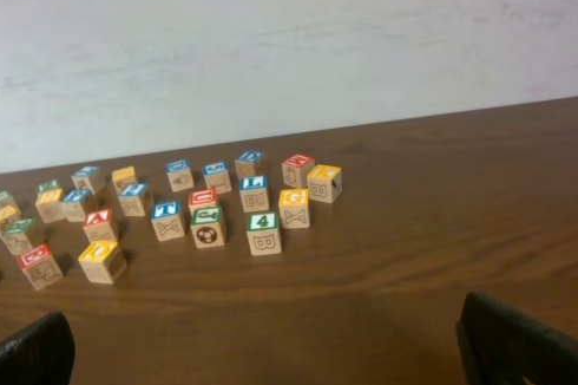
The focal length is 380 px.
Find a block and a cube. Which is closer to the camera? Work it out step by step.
Block: pixel (264, 239), depth ≈ 36.8 cm
Cube: pixel (324, 176), depth ≈ 42.4 cm
Compare the depths: 36.8 < 42.4
Answer: block
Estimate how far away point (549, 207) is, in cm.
37.1
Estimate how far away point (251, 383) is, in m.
0.264
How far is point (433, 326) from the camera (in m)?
0.279
